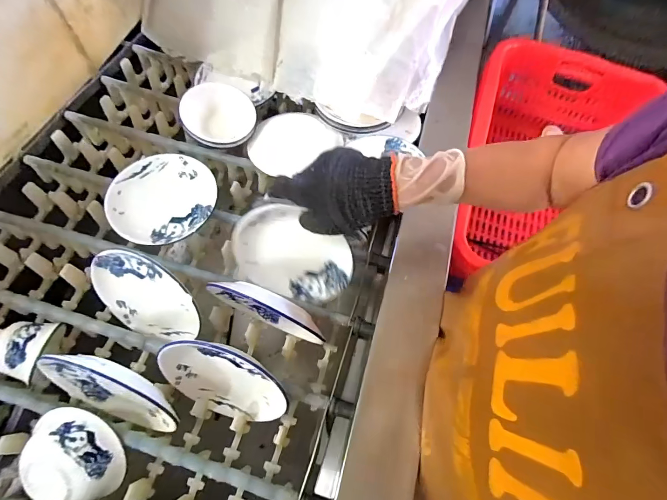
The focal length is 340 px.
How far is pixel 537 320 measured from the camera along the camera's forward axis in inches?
8.27

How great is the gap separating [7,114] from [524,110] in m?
0.96

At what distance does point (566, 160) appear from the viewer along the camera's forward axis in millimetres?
336

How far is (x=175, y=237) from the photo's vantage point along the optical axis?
1.566 ft

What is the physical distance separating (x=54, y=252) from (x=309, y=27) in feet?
1.85

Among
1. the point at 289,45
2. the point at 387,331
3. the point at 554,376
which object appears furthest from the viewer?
the point at 289,45

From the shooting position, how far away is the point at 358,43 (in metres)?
0.56

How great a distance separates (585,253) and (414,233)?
0.984 feet

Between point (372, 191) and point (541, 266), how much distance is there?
0.519ft

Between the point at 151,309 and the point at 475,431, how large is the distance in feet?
1.31

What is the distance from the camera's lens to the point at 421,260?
19.22 inches

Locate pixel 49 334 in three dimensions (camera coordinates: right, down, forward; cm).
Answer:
(-34.8, 10.4, 42.1)

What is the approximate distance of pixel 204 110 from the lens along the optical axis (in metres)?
0.57

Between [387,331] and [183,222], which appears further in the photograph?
[183,222]

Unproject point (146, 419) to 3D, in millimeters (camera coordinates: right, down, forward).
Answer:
(-230, 208, 424)

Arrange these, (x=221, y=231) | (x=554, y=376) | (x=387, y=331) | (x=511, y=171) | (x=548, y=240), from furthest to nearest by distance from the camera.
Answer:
(x=221, y=231)
(x=387, y=331)
(x=511, y=171)
(x=548, y=240)
(x=554, y=376)

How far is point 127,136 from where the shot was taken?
58.5 cm

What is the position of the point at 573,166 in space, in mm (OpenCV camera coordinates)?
(231, -81, 332)

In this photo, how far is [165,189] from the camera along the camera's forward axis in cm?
52.0

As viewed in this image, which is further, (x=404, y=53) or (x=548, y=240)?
(x=404, y=53)

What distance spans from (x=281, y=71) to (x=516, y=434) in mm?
627

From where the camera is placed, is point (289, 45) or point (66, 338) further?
point (289, 45)

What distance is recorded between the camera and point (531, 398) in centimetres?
19.7
